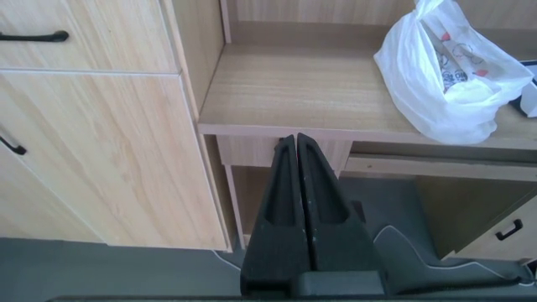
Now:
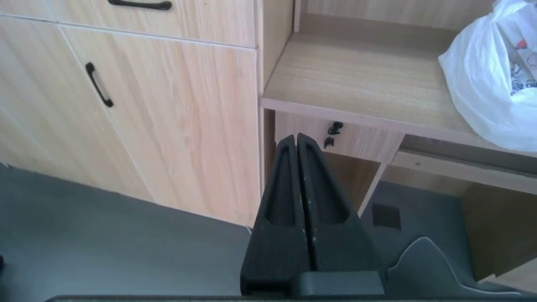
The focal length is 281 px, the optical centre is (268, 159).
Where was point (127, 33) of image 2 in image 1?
[20, 70]
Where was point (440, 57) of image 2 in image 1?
[375, 56]
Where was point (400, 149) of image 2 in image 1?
[351, 155]
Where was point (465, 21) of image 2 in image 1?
[393, 16]
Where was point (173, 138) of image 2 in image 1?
[108, 177]
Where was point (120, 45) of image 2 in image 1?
[16, 85]
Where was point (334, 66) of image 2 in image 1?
[272, 77]
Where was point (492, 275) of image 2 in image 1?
[453, 252]
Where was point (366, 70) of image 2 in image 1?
[305, 77]
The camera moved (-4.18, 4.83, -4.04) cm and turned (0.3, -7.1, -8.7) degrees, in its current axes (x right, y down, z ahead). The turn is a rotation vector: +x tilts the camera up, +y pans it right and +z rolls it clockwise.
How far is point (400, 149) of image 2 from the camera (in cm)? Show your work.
Same point in image 1: (351, 155)
Lens distortion: small
With the camera's turn undone = (351, 155) rotated by (-0.3, 7.1, 8.7) degrees = (390, 172)
Parallax in y = 172 - 149 = 23 px
Pixels from centre = 172 - 159 = 13 px
Depth = (focal length * move down - pixels from centre * move ahead) / parallax = (281 * 4.83 - 13 * (-4.04)) / 23 = (1357.23 - (-52.52)) / 23 = 1409.75 / 23 = 61.3 cm
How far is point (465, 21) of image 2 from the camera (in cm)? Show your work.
Same point in image 1: (393, 16)
Lens distortion: small
With the camera's turn undone = (393, 16) rotated by (-0.3, 7.1, 8.7) degrees = (459, 32)
Parallax in y = 32 - 21 = 11 px
Pixels from centre = 32 - 159 = -127 px
Depth = (focal length * move down - pixels from centre * move ahead) / parallax = (281 * 4.83 - (-127) * (-4.04)) / 11 = (1357.23 - 513.08) / 11 = 844.15 / 11 = 76.7 cm
